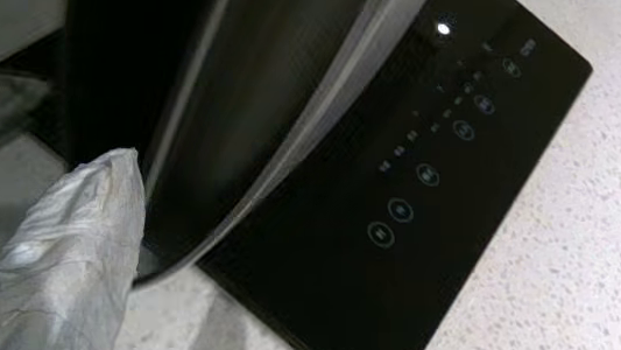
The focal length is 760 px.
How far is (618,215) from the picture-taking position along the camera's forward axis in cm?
40.8

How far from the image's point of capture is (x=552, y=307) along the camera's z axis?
34.5 centimetres

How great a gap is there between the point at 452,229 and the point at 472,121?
0.07m

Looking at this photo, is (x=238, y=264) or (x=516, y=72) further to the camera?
(x=516, y=72)

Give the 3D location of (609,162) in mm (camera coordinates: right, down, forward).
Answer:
(176, -7, 435)

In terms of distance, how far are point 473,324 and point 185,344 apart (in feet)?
0.42

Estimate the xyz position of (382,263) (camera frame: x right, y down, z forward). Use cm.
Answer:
(3.0, 3.7, 31.3)

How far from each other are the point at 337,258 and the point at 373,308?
0.082 ft

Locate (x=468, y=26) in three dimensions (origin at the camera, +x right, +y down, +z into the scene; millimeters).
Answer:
(93, -86, 443)

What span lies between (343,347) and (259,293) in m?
0.04

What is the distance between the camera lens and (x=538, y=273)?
1.163 feet

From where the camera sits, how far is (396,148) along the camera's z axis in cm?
35.7

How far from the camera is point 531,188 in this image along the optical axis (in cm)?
38.9

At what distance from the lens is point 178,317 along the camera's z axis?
0.26 m

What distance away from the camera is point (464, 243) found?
0.34 metres

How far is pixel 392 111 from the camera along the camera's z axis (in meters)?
0.37

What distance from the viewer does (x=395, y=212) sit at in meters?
0.33

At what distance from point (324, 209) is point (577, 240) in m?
0.15

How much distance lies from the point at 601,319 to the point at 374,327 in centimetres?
13.4
